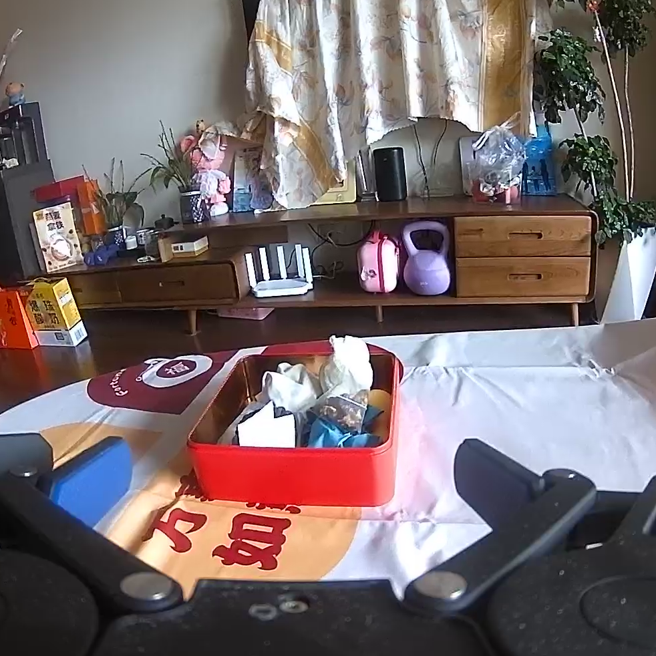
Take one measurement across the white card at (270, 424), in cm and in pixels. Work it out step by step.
True size ≈ 5.6 cm
Opposite edges: (238, 424), (296, 424)
Size in pixels = 296 - 238 = 58 px
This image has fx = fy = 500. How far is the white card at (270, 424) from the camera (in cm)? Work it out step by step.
Depth = focal length · true size / size in pixels = 500 · 5.6 / 58 = 48.3 cm
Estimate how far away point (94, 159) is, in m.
2.314
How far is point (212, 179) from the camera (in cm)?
209.6
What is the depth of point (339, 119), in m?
1.857
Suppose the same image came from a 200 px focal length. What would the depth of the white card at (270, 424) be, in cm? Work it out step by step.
Depth = focal length · true size / size in pixels = 200 · 5.6 / 58 = 19.3 cm
